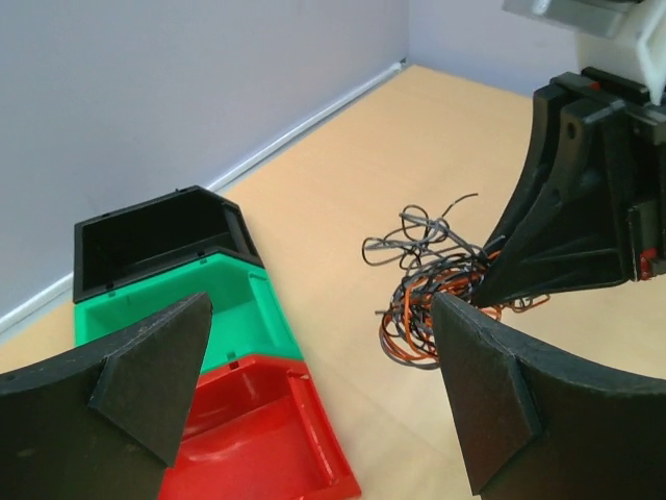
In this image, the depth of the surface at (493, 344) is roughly 3.7in.
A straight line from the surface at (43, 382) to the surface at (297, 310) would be 15.0in long.
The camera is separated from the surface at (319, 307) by 17.7in.
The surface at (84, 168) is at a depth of 18.1in.
